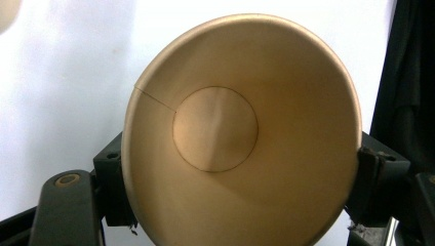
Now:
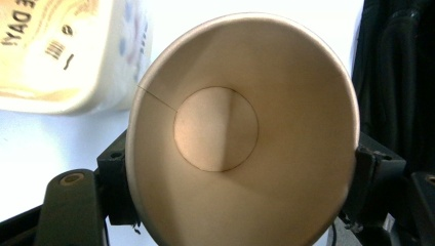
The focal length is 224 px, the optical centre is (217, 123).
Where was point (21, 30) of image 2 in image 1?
out of view
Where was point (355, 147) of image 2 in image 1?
on the gripper
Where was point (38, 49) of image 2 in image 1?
out of view
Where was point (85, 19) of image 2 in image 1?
out of view
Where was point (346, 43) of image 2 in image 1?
out of view
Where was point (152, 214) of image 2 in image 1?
on the gripper
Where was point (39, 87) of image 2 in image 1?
out of view
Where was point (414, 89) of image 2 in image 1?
out of view
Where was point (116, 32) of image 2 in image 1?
out of view
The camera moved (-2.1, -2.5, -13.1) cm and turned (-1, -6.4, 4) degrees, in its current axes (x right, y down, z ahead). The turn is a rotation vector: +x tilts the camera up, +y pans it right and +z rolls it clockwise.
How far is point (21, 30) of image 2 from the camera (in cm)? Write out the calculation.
Same point in image 1: out of view, so can't triangulate
Depth ≈ 22.8 cm
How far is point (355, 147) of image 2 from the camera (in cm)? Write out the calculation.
Same point in image 1: it moves with the camera, so can't triangulate
Depth ≈ 6.3 cm
